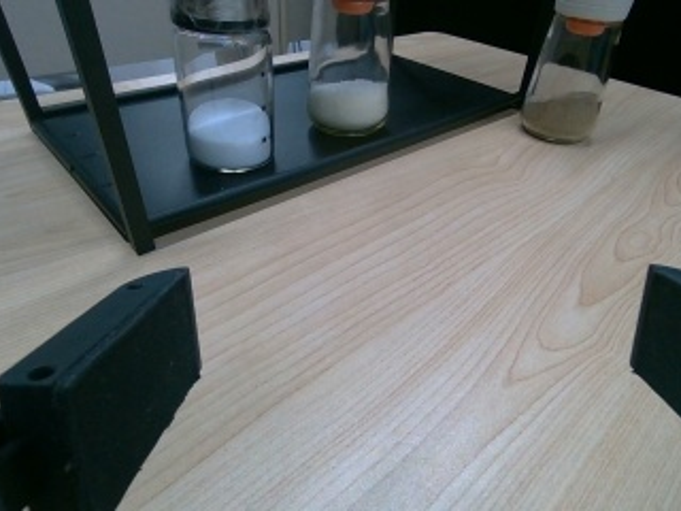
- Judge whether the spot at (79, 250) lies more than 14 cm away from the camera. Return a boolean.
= true
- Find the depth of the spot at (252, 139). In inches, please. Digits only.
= 12.2
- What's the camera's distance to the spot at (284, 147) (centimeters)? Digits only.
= 34.7
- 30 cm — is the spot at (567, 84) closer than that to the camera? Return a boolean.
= false
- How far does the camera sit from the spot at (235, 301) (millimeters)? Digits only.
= 226
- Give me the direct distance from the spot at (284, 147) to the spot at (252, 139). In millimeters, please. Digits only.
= 42
